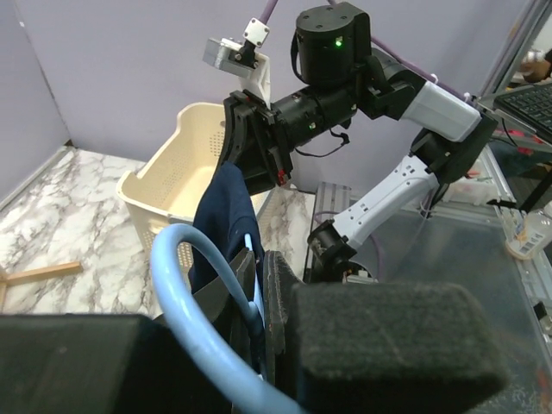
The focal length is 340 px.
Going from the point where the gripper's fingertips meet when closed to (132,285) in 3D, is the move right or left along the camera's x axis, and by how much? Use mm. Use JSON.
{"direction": "left", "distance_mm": 291}

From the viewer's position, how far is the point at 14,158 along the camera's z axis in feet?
2.71

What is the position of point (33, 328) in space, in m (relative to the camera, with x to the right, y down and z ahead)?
(-0.024, 0.011, 0.032)

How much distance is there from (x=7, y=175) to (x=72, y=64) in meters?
0.32

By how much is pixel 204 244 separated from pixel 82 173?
0.96 metres

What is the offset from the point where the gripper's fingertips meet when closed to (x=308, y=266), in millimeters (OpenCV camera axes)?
(72, 102, 602)

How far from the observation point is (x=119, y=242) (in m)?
0.75

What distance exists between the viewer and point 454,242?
84.9 cm

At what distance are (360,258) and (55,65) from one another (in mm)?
890

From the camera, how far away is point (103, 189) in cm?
86.5

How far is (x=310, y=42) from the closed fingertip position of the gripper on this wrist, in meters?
0.26

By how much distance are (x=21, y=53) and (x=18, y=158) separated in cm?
24.8

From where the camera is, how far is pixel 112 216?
80.5cm

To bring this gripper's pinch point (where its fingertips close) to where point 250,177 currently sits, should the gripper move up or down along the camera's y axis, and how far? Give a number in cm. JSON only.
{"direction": "up", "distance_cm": 5.7}

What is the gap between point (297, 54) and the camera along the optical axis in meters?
0.36

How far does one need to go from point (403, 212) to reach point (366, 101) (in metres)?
0.58

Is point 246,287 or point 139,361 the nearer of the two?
point 139,361

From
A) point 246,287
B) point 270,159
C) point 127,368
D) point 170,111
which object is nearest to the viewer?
point 127,368

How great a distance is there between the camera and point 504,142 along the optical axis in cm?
129.0

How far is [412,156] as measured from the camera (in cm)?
59.9

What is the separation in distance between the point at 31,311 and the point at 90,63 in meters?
0.58

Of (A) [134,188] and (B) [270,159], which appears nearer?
(B) [270,159]

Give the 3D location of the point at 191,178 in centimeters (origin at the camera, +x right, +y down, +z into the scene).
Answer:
(-23.3, -8.8, 89.4)

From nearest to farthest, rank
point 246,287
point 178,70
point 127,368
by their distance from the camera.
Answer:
1. point 127,368
2. point 246,287
3. point 178,70

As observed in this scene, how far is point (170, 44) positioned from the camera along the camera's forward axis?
2.485 ft

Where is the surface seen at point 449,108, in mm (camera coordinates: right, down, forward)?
(241, -146, 474)

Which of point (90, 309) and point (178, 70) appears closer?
point (90, 309)
